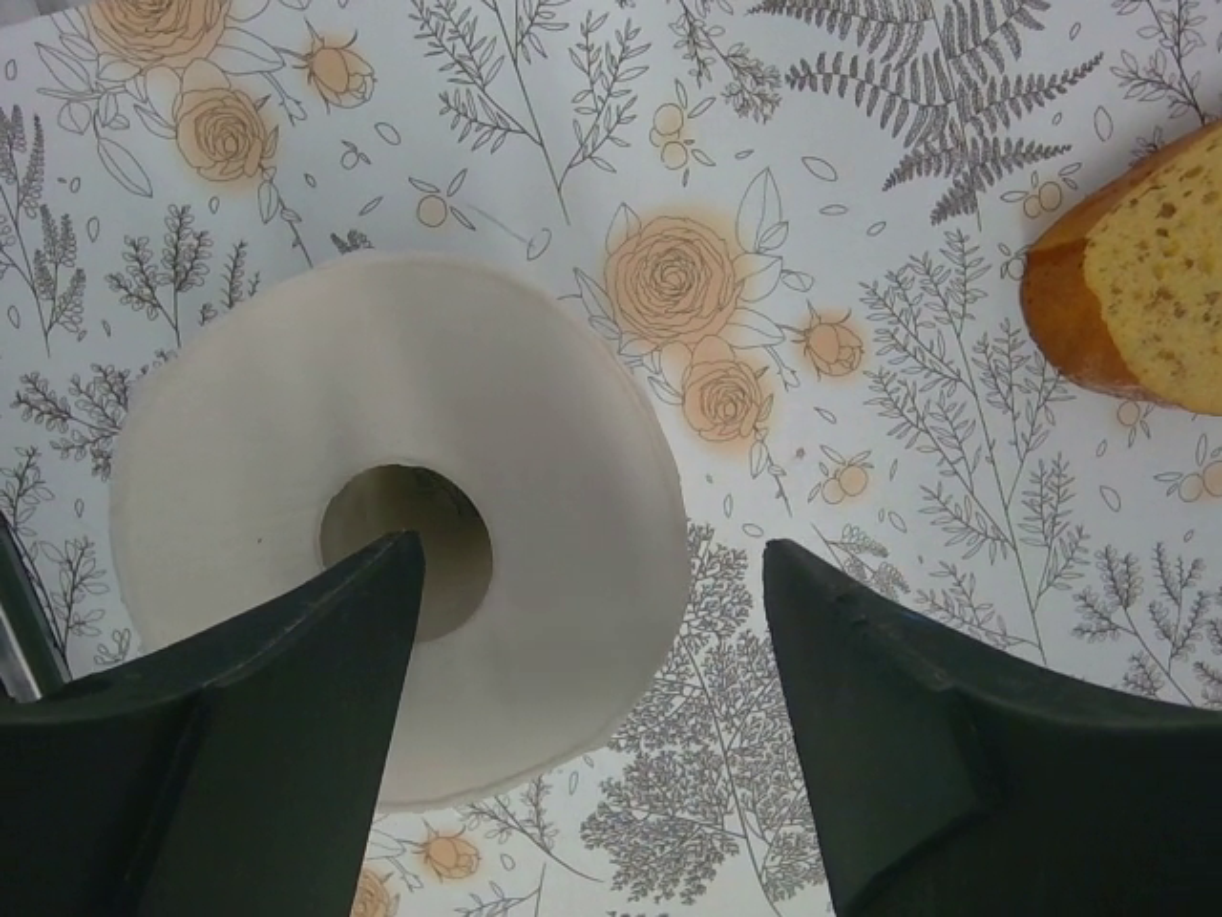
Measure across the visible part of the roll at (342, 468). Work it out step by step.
Actual size ~ 10.6 cm
Edges: (179, 355), (647, 679)
Size in pixels = sqrt((647 - 179)**2 + (679 - 355)**2) = 569 px
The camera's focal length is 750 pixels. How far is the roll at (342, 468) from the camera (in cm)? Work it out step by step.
Distance = focal length * actual size / size in pixels = 750 * 10.6 / 569 = 14.0 cm
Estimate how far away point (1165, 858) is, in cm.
5.1
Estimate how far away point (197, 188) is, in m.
0.222
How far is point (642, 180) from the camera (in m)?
0.229
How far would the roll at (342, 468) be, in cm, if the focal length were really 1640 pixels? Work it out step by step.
Distance = focal length * actual size / size in pixels = 1640 * 10.6 / 569 = 30.6 cm
